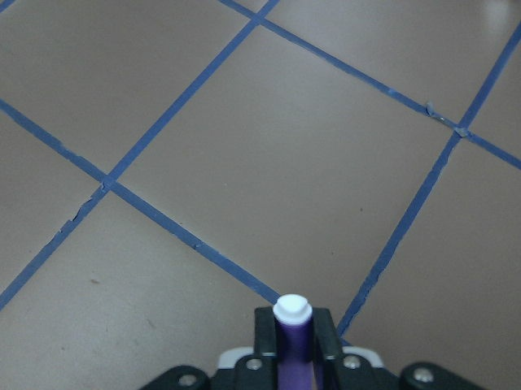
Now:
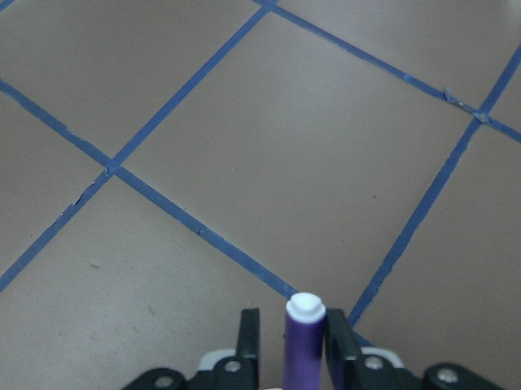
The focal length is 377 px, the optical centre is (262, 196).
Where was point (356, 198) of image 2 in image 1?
[344, 211]
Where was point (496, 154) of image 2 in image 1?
[474, 167]
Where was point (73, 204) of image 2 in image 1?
[71, 220]
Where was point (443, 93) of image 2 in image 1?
[425, 108]
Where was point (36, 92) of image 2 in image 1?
[28, 107]
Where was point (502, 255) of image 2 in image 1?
[479, 264]
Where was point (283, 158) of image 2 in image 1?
[275, 173]
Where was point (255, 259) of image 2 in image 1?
[249, 272]
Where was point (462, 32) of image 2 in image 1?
[444, 47]
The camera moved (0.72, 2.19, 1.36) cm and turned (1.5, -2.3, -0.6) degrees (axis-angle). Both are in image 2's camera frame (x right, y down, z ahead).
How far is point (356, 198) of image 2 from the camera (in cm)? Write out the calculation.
Match in image 1: (344, 211)
Lens distortion: small
With the camera's turn undone = (344, 211) rotated by (-1.5, 2.3, 0.6) degrees = (360, 222)
Parallax in y = 222 - 198 = 24 px
Pixels from centre = 222 - 196 = 26 px
Depth = (focal length × move down - pixels from centre × move ahead) / parallax = (377 × 2.19 - 26 × 1.36) / 24 = (825.63 - 35.36) / 24 = 790.27 / 24 = 32.9 cm
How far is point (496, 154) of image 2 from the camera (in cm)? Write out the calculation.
Match in image 1: (474, 167)
Lens distortion: small
With the camera's turn undone = (474, 167) rotated by (-1.5, 2.3, 0.6) degrees = (494, 179)
Parallax in y = 179 - 154 = 25 px
Pixels from centre = 179 - 196 = -17 px
Depth = (focal length × move down - pixels from centre × move ahead) / parallax = (377 × 2.19 - (-17) × 1.36) / 25 = (825.63 - (-23.12)) / 25 = 848.75 / 25 = 34.0 cm
